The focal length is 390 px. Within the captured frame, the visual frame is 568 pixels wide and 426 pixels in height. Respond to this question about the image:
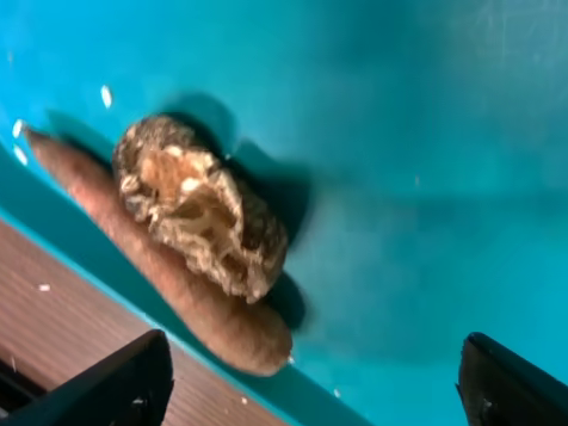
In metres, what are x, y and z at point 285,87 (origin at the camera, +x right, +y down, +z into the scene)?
(0.001, -0.039, 0.122)

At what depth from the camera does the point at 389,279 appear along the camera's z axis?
14.0 centimetres

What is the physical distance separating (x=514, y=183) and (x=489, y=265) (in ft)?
0.099

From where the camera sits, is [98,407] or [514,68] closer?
[98,407]

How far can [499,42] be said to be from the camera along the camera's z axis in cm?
10.1

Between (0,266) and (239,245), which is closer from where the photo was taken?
(239,245)

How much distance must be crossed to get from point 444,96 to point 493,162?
0.085 feet

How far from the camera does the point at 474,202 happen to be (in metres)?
0.120

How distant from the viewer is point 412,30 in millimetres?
106

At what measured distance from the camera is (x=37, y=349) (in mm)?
219

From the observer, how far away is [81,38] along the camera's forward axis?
0.134m

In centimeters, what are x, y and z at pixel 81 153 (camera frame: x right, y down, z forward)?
(-7.3, -2.2, 14.5)

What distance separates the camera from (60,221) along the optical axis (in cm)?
16.1

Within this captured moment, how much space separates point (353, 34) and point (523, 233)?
0.083m

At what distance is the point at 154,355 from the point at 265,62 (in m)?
0.088

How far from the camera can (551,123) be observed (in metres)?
0.105

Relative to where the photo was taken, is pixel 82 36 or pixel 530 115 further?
pixel 82 36
